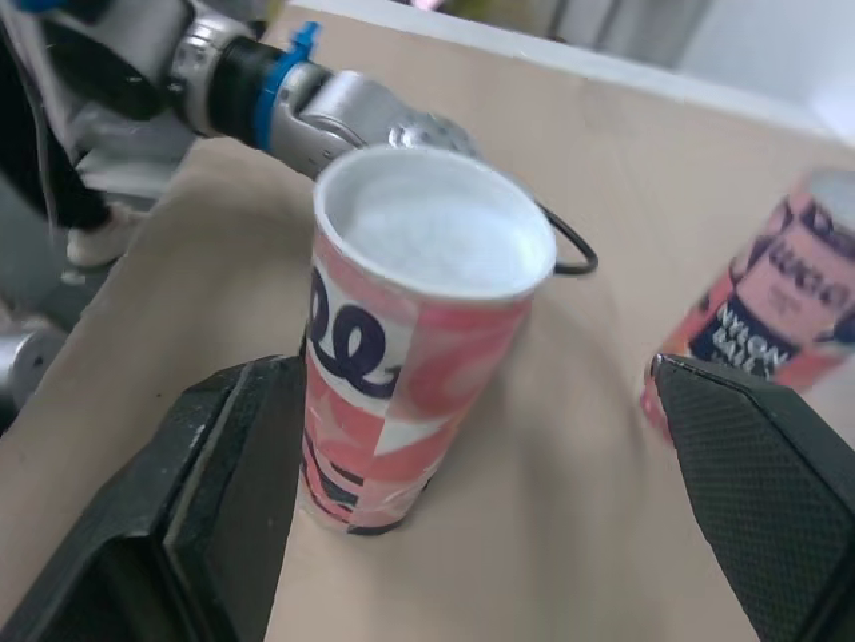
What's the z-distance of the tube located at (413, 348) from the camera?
About 13.8 cm from the camera.
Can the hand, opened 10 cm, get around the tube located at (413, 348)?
yes
